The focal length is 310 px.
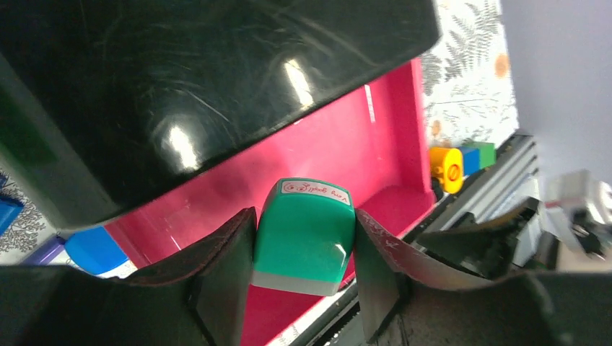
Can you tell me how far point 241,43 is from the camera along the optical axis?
0.331 feet

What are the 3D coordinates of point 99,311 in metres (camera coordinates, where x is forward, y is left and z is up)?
(0.042, 0.028, -0.019)

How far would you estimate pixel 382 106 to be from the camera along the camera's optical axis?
201 millimetres

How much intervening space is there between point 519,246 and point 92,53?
336mm

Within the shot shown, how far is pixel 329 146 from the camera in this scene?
0.20 meters

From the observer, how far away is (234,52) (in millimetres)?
100

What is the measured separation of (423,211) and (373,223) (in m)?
0.11

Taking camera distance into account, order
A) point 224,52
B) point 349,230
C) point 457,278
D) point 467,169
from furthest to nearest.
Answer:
point 467,169 → point 349,230 → point 224,52 → point 457,278

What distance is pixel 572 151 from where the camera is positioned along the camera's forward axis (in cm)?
53.3

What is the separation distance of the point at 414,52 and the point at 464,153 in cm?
34.2

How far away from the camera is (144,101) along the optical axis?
0.09 m

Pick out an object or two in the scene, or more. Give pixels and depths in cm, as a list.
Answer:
- white label (315, 189): 12.6 cm
- green stamp (302, 245): 12.4 cm

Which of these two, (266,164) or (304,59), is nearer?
(304,59)

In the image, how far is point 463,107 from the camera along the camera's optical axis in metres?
0.46

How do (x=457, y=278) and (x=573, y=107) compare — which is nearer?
(x=457, y=278)

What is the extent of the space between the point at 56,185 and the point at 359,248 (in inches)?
4.12

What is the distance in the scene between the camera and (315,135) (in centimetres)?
18.8

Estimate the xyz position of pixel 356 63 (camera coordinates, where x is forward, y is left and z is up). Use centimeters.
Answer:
(12.4, -2.0, 4.5)
